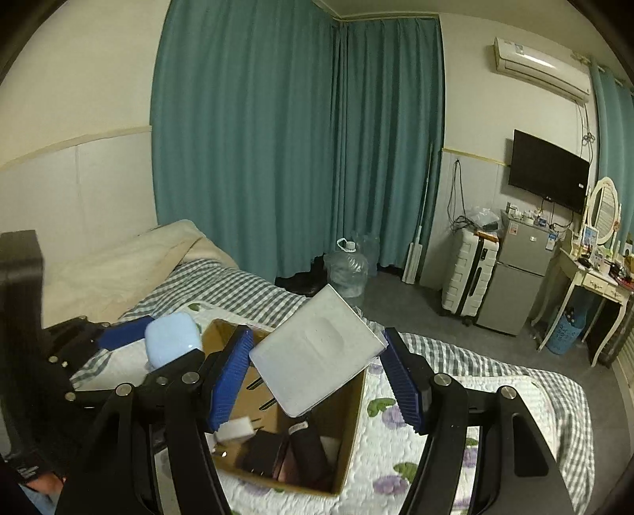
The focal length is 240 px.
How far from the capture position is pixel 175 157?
0.903 meters

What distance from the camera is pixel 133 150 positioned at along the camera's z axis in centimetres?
65.6

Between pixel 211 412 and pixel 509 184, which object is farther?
pixel 509 184

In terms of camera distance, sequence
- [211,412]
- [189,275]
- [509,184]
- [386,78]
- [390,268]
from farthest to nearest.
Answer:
[390,268]
[386,78]
[509,184]
[189,275]
[211,412]

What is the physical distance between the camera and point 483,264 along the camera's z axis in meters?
1.291

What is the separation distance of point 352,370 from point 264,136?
1475 mm

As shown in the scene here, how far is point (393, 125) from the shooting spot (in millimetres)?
1698

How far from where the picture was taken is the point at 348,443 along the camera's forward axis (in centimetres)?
21.1

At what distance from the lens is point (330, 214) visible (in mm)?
2224

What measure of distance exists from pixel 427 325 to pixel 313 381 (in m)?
1.665

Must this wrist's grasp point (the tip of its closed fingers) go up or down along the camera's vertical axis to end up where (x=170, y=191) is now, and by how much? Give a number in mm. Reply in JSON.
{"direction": "up", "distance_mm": 374}

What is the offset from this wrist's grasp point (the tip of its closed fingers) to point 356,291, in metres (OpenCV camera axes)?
(0.267, 0.134, 1.483)

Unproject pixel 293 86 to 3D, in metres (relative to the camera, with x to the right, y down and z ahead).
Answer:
(-0.156, -1.210, 1.327)

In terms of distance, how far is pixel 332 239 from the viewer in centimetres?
233.1

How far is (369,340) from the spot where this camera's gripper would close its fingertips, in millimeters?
41

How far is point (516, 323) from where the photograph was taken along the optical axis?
1.282 meters

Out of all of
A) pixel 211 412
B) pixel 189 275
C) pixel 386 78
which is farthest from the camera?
pixel 386 78

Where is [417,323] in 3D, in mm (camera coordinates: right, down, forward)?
(694, 395, 1545)

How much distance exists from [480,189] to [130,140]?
2.115 metres

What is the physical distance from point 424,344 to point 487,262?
4.027ft

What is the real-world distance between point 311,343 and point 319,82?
81.93 inches

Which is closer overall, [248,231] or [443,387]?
[443,387]

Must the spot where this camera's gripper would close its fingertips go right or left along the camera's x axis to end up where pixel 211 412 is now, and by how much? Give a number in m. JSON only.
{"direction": "left", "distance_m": 0.034}

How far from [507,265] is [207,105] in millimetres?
1948

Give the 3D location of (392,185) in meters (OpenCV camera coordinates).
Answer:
(0.623, -0.655, 1.867)

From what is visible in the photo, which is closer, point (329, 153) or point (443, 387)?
point (443, 387)

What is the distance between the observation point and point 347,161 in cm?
201.1
